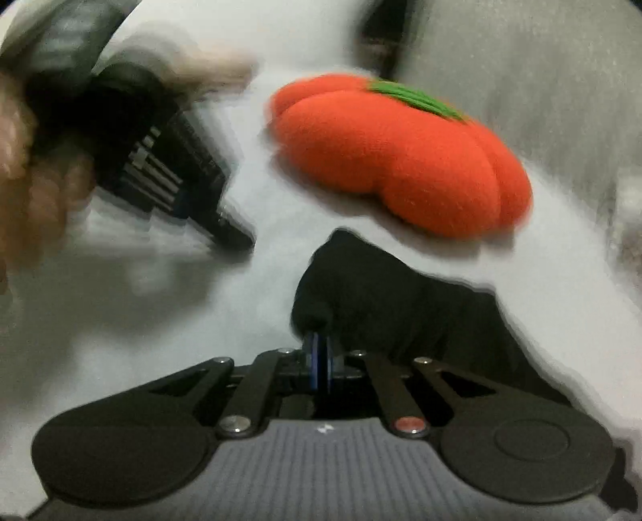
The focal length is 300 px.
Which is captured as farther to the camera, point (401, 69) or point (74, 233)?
point (401, 69)

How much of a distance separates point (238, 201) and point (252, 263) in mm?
75

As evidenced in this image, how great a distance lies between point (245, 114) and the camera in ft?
1.376

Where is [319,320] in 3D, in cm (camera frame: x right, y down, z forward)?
(-0.2, 3.0, 16.6)

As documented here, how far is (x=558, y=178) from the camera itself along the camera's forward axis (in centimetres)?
148.2

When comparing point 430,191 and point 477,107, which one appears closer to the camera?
point 430,191

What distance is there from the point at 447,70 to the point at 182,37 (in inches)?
70.47

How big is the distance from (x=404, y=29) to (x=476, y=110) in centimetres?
81.0

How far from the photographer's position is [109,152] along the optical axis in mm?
111

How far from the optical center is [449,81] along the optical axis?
175.1 centimetres

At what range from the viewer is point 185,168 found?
0.443 feet

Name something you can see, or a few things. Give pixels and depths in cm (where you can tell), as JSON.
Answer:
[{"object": "cushion", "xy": [401, 160], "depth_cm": 25.3}, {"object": "bedsheet", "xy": [160, 320], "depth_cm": 14.7}, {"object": "black garment", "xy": [381, 296]}]

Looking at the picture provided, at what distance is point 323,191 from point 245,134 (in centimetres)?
15.9

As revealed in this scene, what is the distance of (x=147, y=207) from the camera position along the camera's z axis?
0.490 feet

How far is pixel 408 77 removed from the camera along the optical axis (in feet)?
6.422

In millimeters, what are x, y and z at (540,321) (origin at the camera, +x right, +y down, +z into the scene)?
(215, 54, 236)

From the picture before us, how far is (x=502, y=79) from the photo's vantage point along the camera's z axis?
1.476 meters

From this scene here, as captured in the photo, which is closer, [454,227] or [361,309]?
[361,309]
